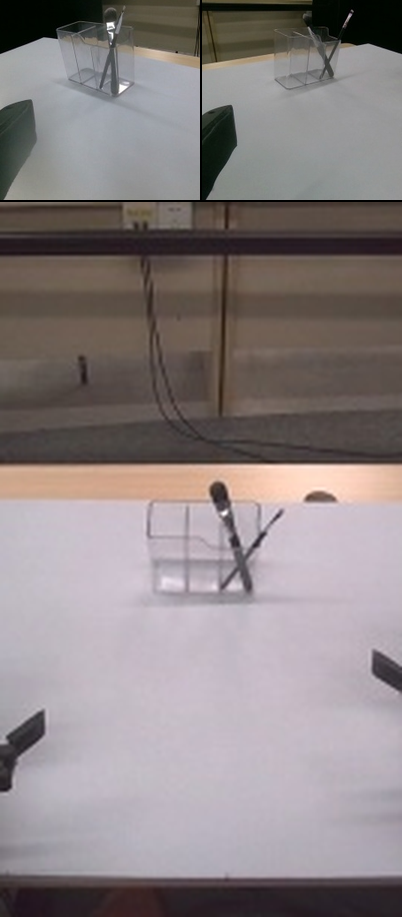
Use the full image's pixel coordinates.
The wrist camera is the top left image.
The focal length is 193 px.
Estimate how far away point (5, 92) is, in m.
0.369
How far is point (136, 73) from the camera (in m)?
0.380
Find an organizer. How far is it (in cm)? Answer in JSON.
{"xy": [97, 56], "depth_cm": 29.6}
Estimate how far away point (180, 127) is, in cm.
25.0
